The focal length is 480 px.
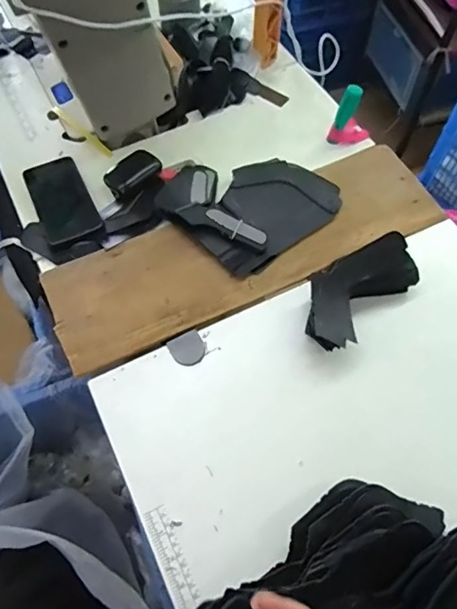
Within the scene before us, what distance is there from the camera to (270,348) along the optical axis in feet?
1.983

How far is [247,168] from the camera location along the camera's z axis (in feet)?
2.430

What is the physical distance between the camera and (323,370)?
0.591 m

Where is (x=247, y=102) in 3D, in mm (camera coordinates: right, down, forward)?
(34, -356, 850)

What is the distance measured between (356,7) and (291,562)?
1.960 m

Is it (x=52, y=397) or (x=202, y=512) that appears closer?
(x=202, y=512)

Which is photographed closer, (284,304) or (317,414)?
(317,414)

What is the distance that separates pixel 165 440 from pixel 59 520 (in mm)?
364

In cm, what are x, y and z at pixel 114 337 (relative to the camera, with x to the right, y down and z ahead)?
(-14.2, 4.1, 60.0)

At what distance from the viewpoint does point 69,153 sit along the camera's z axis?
797 mm

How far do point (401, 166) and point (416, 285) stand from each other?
21.6 cm

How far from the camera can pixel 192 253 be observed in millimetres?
661

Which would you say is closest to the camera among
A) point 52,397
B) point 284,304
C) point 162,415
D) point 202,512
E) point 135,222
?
point 202,512

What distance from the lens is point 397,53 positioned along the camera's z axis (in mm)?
1800

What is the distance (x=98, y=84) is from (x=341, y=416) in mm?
567

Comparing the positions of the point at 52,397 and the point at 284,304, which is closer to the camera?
the point at 284,304

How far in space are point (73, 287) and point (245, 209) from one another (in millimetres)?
265

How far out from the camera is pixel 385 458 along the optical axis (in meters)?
0.544

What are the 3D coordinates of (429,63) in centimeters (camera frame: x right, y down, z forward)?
(62.3, -74.8, 149.9)

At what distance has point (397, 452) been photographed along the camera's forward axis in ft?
1.798

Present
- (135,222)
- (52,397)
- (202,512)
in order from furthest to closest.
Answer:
(52,397) > (135,222) > (202,512)

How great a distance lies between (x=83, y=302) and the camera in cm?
62.6

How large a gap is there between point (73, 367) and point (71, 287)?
11.7 cm
